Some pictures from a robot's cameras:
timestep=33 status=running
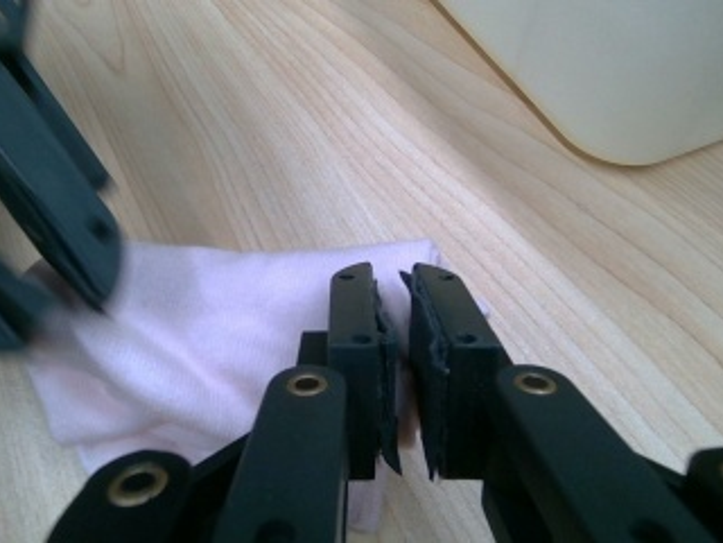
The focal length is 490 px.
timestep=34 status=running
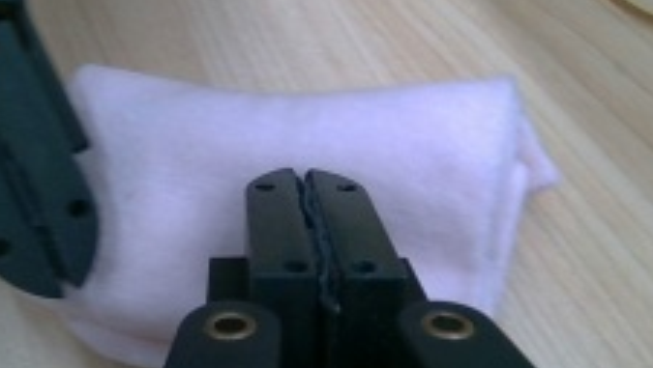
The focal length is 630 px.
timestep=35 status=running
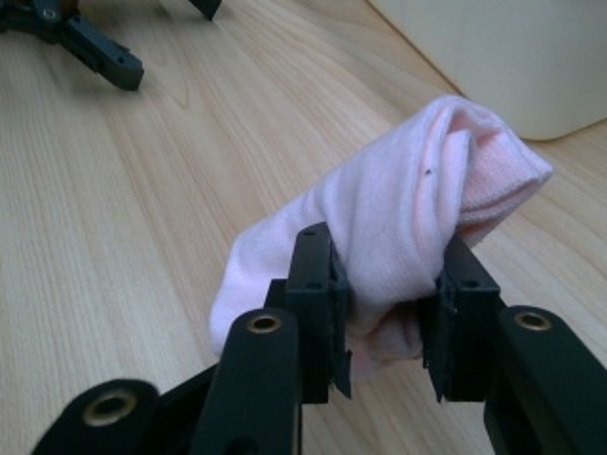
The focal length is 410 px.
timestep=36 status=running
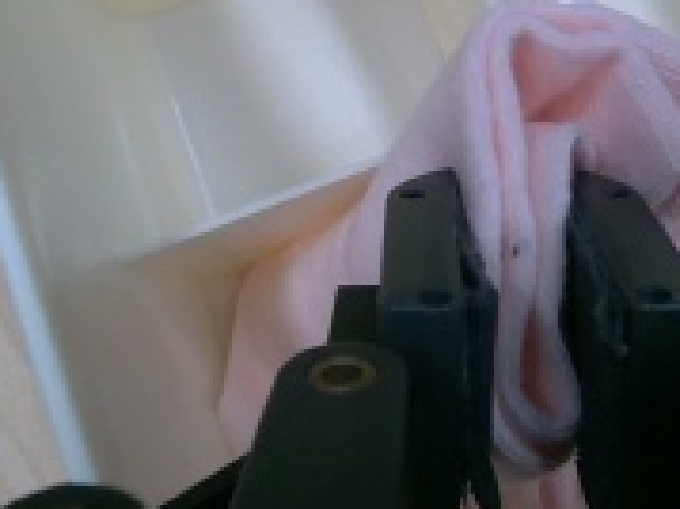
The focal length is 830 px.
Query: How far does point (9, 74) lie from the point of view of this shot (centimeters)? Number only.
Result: 10.7
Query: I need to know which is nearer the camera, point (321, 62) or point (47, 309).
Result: point (47, 309)
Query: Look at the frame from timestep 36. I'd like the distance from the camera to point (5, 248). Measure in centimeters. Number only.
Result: 9.2
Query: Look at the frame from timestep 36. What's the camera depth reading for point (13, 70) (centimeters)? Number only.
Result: 10.8
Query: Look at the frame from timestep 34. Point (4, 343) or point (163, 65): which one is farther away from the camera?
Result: point (163, 65)
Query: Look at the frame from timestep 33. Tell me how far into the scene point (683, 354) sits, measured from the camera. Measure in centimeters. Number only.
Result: 13.7
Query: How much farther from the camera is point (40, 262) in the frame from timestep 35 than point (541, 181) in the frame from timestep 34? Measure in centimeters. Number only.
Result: 4.0
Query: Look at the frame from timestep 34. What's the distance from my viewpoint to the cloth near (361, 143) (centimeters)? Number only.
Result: 9.9
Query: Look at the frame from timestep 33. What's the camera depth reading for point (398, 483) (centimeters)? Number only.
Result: 11.1
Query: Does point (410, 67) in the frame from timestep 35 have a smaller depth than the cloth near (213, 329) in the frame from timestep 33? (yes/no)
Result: No.
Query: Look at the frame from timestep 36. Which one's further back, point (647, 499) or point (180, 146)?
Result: point (180, 146)
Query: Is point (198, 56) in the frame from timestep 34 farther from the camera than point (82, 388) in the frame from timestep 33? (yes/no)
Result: Yes.
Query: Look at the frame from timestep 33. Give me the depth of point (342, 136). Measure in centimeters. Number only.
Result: 17.1
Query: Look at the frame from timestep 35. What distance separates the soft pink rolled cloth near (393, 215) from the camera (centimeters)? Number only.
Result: 8.1
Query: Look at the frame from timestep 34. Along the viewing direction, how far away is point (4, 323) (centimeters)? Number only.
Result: 10.9
